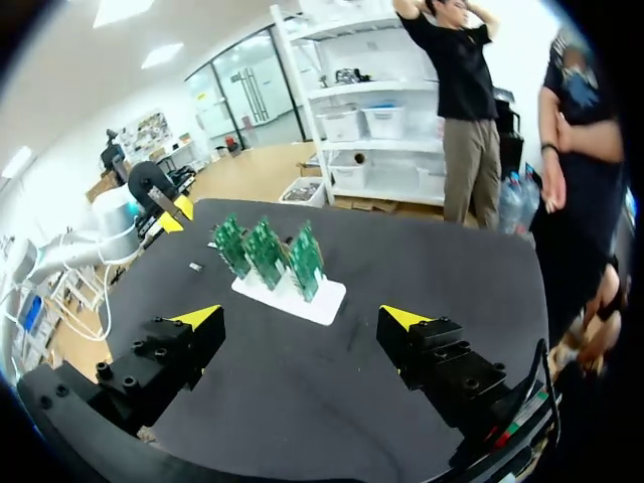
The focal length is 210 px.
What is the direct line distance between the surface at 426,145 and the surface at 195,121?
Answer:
around 439.4 centimetres
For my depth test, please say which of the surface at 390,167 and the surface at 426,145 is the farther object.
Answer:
the surface at 390,167
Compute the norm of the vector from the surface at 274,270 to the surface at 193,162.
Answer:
around 424.7 centimetres
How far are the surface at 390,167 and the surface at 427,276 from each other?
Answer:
around 163.9 centimetres
